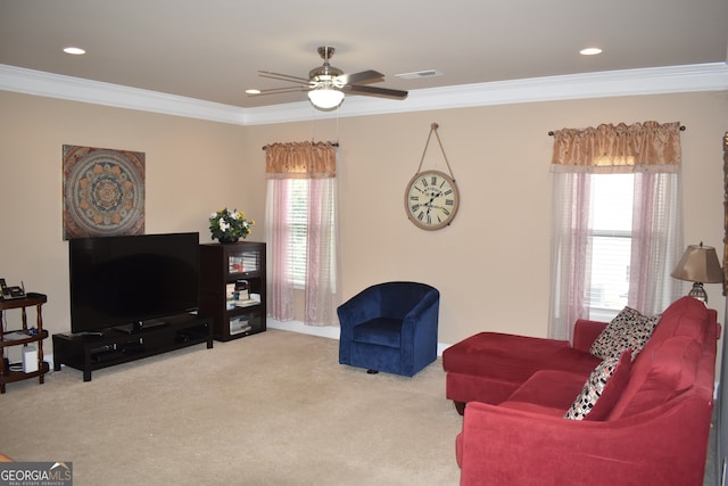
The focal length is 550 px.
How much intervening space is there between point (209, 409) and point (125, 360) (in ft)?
4.49

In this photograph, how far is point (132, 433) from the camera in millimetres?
3857

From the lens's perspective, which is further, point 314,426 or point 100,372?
point 100,372

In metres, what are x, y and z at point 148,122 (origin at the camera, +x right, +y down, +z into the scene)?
(-2.32, -1.30, 5.95)

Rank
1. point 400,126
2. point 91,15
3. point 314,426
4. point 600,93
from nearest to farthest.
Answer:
point 91,15 → point 314,426 → point 600,93 → point 400,126

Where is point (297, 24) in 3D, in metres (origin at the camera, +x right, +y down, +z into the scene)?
(-0.42, -1.39, 3.53)

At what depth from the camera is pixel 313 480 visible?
3.24 m

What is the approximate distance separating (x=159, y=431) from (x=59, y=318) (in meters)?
2.15

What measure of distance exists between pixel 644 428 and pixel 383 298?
357 centimetres

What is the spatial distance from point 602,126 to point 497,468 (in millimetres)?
3436

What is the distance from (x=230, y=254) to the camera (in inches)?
249

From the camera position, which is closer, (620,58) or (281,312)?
(620,58)

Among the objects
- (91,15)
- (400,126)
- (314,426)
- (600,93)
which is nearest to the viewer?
(91,15)

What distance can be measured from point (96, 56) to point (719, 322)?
5.50 meters

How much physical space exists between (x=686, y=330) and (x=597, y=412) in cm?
65

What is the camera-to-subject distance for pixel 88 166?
5402 millimetres

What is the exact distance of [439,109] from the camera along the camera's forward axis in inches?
224

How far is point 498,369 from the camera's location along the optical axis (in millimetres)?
3963

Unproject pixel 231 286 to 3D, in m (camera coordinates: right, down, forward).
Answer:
(-1.55, 0.51, 6.49)

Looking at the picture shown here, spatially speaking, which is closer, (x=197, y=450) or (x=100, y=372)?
(x=197, y=450)

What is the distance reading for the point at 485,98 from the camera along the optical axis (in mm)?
5406

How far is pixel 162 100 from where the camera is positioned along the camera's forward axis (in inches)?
236

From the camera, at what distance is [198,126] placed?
21.3ft
